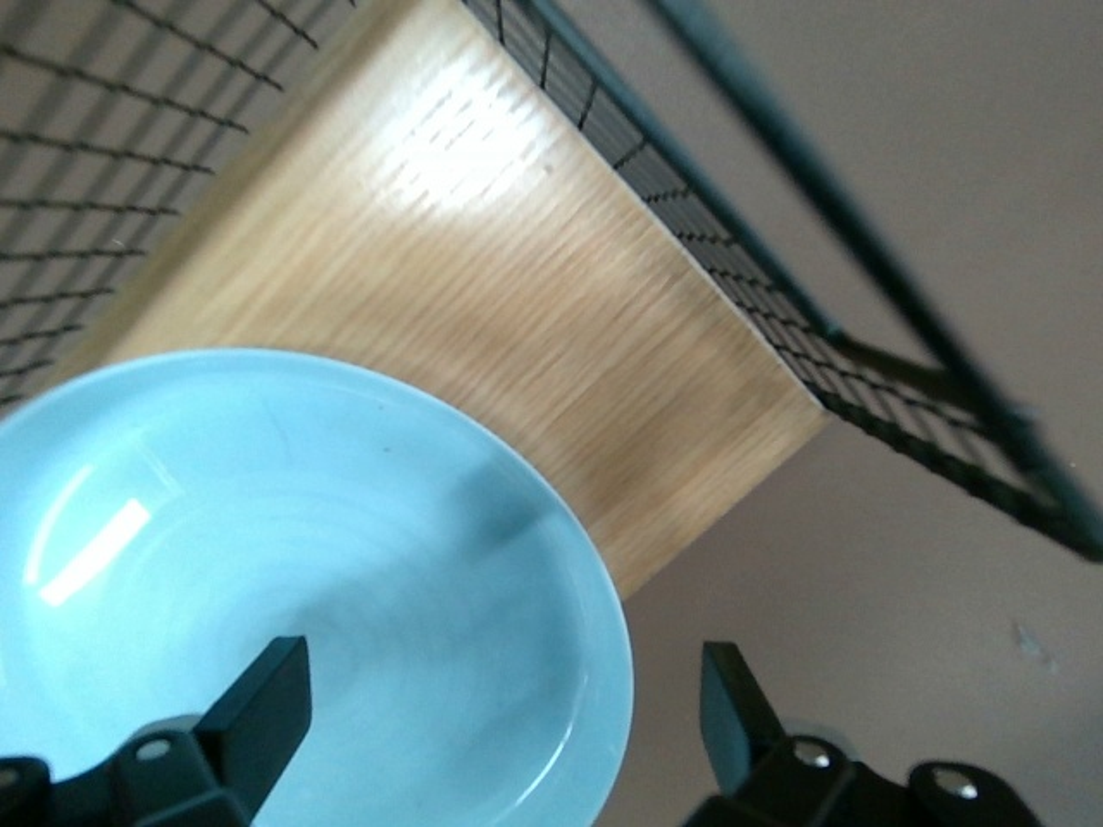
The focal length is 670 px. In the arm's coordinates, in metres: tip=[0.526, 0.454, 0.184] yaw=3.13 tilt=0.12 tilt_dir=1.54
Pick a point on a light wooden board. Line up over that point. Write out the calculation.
Light wooden board: pixel (419, 228)
Spot straight below the gripper: (515, 616)
Gap right in the picture ~ -0.021 m
Gap up in the picture ~ 0.104 m
Picture right, in the arm's axes = (cos(yaw), sin(yaw)) = (cos(3.13), sin(3.13)) = (-1.000, 0.012)
Picture up, in the arm's axes = (-sin(yaw), cos(yaw)) = (-0.012, -1.000)
Move = gap right * picture right + gap up * picture up = -0.021 * (-1.000, 0.012) + 0.104 * (-0.012, -1.000) = (0.020, -0.104) m
New position = tip + move = (0.526, 0.454) + (0.020, -0.104) = (0.546, 0.350) m
Distance to move = sqrt(0.020**2 + (-0.104)**2) = 0.106 m
Lined up before moving (within 0.02 m)? 0.106 >= 0.02, so no
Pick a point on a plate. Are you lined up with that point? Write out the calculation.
Plate: pixel (209, 503)
Spot straight below the gripper: (515, 616)
Gap right in the picture ~ -0.079 m
Gap up in the picture ~ 0.035 m
Picture right, in the arm's axes = (cos(yaw), sin(yaw)) = (cos(3.13), sin(3.13)) = (-1.000, 0.012)
Picture up, in the arm's axes = (-sin(yaw), cos(yaw)) = (-0.012, -1.000)
Move = gap right * picture right + gap up * picture up = -0.079 * (-1.000, 0.012) + 0.035 * (-0.012, -1.000) = (0.079, -0.036) m
New position = tip + move = (0.526, 0.454) + (0.079, -0.036) = (0.605, 0.418) m
Distance to move = sqrt(0.079**2 + (-0.036)**2) = 0.087 m
Lined up (within 0.02 m)? 0.087 >= 0.02, so no
